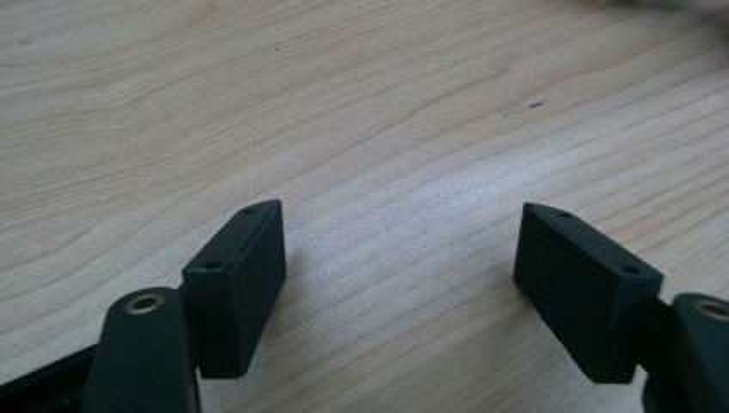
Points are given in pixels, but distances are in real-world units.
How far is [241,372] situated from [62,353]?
6.3 centimetres

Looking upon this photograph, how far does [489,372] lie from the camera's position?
0.308 feet

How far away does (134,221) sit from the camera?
11.5 centimetres

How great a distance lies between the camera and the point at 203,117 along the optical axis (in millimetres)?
135

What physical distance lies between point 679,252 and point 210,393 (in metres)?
0.137

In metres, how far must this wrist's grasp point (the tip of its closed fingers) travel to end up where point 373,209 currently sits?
0.010

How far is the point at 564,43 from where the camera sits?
0.156 metres

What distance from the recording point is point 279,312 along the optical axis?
101 millimetres

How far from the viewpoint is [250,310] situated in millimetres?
72

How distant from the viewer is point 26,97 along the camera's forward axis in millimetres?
139

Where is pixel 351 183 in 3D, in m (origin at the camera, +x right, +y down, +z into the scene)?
(-0.004, -0.008, 0.122)

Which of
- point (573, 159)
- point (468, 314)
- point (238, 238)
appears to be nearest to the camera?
point (238, 238)

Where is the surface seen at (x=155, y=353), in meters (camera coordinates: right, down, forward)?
(-0.030, 0.021, 0.052)

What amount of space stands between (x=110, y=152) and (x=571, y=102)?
167mm

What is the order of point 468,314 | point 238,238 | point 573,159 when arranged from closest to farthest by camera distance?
point 238,238, point 468,314, point 573,159

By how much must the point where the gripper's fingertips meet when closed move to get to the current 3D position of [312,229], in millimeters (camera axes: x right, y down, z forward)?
(-26, -1, 0)

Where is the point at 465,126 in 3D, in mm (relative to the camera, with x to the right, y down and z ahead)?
(36, -29, 134)

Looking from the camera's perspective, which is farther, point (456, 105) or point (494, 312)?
point (456, 105)

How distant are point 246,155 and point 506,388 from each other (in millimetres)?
104

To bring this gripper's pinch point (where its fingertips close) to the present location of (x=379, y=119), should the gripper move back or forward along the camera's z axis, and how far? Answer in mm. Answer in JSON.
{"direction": "forward", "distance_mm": 21}

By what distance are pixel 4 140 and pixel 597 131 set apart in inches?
8.24

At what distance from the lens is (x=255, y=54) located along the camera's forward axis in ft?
0.499

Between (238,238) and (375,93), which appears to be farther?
(375,93)

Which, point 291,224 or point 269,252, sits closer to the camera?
point 269,252

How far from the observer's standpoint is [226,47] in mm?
154

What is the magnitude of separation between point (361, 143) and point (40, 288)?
0.341 feet

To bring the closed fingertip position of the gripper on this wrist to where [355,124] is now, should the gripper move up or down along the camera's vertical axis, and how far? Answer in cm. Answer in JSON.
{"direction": "up", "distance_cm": 3.7}
